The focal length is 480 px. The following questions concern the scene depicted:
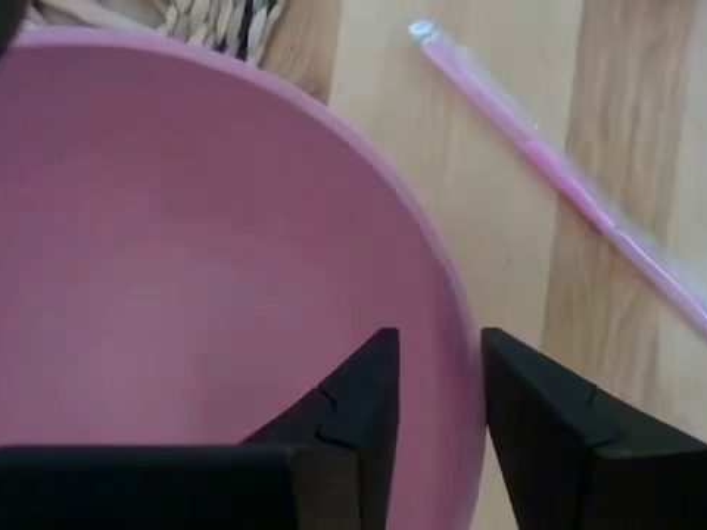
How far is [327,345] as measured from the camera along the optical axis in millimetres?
138

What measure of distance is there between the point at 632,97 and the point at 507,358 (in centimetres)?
13.7

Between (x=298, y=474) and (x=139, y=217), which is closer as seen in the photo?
(x=298, y=474)

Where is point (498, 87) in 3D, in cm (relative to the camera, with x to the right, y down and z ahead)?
(5.2, -6.3, 16.5)

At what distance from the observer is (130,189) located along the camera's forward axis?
13.5 cm

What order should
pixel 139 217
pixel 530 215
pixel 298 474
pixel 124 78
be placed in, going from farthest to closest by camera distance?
pixel 530 215 > pixel 139 217 > pixel 124 78 > pixel 298 474

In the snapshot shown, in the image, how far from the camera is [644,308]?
167 millimetres

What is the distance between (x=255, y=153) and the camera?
126 millimetres

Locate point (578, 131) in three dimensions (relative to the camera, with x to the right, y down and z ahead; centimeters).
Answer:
(8.2, -4.9, 16.6)

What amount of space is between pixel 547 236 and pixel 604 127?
0.046 m

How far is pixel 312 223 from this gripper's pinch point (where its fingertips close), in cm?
5.0

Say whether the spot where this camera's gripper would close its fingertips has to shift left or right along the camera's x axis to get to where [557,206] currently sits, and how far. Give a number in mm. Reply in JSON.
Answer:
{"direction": "right", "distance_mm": 53}

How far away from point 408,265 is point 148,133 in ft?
0.244

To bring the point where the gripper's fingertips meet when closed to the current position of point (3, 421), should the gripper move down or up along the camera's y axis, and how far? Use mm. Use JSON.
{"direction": "down", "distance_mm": 24}

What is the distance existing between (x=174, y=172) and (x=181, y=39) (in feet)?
0.185

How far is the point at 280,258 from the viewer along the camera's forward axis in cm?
13.8

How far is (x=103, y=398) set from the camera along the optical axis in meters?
0.148

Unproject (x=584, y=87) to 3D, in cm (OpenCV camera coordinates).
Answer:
(8.4, -6.5, 16.7)

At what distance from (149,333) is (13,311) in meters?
0.035

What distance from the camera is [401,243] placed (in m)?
0.120

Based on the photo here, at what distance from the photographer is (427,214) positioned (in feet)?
0.537

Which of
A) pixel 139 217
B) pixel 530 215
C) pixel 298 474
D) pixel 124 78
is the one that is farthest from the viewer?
pixel 530 215

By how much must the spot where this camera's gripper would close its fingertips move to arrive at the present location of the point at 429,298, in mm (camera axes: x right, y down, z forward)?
(-2, -12, 11)

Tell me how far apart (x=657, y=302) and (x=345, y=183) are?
0.422 feet

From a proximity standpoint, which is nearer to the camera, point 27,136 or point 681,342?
point 27,136

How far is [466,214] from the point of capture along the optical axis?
0.539 feet

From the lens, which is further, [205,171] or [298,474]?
[205,171]
